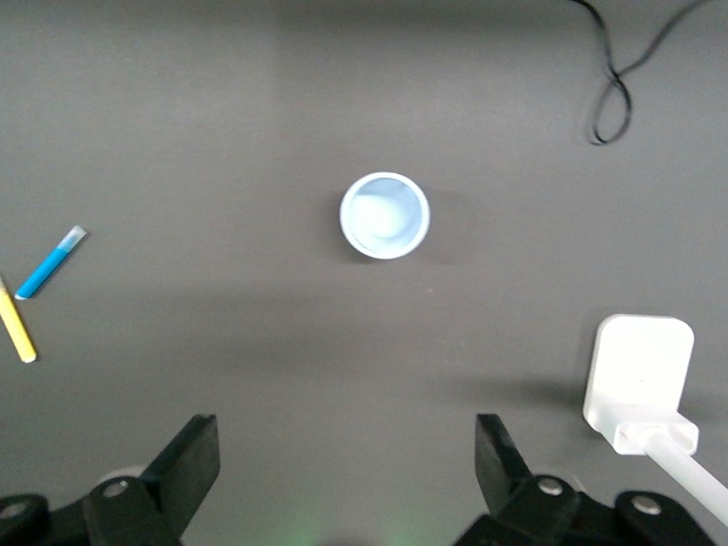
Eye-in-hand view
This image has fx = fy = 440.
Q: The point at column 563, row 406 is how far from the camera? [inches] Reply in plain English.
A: I'd say 24.2 inches.
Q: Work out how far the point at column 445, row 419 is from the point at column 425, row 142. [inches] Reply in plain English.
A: It's about 14.9 inches.
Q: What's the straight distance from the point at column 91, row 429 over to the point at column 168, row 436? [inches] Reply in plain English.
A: Approximately 4.6 inches.
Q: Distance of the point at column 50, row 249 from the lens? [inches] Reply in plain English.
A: About 22.8 inches.
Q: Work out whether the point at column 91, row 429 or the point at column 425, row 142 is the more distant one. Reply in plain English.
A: That's the point at column 91, row 429.
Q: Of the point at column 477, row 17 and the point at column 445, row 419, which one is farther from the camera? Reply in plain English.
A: That's the point at column 445, row 419.
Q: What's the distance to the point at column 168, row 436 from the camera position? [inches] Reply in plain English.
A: Roughly 25.3 inches.
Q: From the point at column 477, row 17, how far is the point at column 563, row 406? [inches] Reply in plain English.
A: Approximately 20.3 inches.
